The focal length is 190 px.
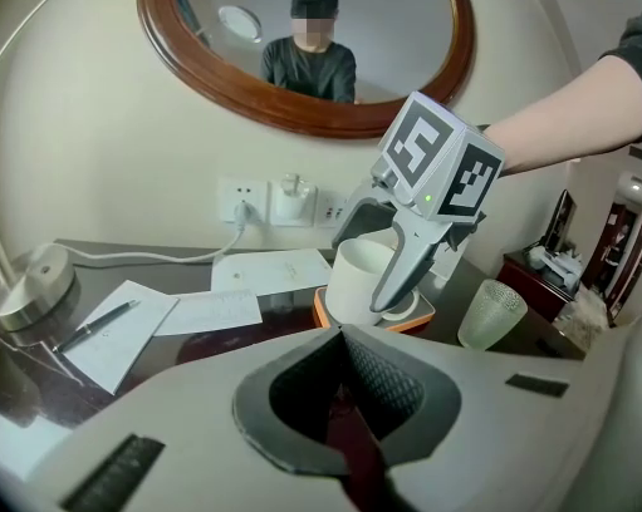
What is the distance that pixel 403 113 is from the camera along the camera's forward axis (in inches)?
4.48

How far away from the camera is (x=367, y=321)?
0.738 feet

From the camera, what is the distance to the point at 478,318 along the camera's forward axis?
8.38 inches

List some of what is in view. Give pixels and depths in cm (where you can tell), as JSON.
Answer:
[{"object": "cup", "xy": [353, 280], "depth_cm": 20.2}, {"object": "green ribbed glass", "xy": [493, 315]}, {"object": "orange coaster", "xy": [410, 320], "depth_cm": 26.0}]

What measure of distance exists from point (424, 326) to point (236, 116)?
47.3 centimetres

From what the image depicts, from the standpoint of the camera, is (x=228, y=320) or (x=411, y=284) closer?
(x=411, y=284)

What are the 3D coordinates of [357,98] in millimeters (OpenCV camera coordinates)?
(64, -298, 282)

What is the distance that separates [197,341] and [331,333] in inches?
7.33

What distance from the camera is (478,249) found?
27.75 inches

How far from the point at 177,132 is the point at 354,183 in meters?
0.36

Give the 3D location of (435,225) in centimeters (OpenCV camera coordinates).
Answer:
(9.2, -2.3, 13.5)

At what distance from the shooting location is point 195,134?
0.26 m

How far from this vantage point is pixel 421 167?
11.0cm

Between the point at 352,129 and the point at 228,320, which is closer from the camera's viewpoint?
the point at 228,320

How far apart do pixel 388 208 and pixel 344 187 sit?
0.21m

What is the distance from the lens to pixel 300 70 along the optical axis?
0.783 ft

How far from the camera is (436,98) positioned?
11.79 inches

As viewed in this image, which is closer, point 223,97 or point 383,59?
point 223,97
